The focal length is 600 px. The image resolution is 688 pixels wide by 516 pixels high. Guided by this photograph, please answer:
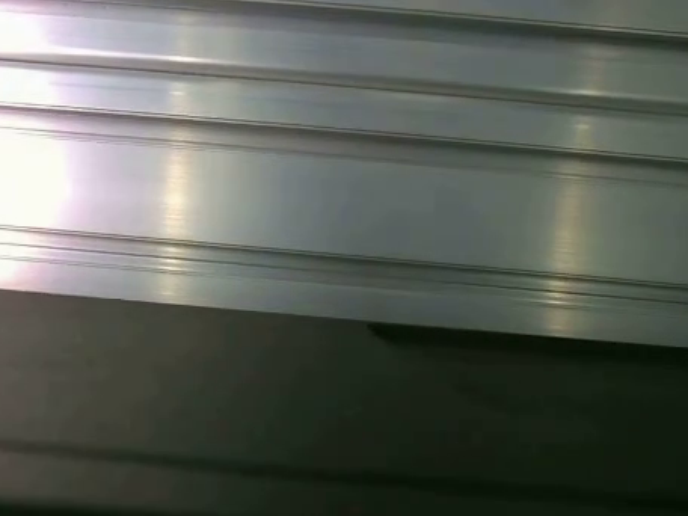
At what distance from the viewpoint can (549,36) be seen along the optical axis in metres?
0.204

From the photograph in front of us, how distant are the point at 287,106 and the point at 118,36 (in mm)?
62

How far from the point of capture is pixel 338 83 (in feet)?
0.698

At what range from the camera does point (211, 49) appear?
205 mm

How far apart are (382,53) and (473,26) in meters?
0.031

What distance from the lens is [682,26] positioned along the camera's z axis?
7.89 inches

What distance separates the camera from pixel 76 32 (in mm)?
203

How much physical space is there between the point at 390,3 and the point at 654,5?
0.085 m

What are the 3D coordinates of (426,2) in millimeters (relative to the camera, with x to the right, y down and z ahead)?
(26, -83, 198)

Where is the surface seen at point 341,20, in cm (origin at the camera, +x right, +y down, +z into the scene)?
(-0.1, -7.8, 20.1)

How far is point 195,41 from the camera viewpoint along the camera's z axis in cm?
20.4

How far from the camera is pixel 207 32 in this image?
0.202 metres

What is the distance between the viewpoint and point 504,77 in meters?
0.212

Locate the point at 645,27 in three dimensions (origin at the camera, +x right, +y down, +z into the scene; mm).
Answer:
(97, -74, 200)

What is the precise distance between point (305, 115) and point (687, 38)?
128 mm

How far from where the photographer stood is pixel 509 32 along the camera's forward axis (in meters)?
0.203

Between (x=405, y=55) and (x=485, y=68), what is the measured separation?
0.028 meters
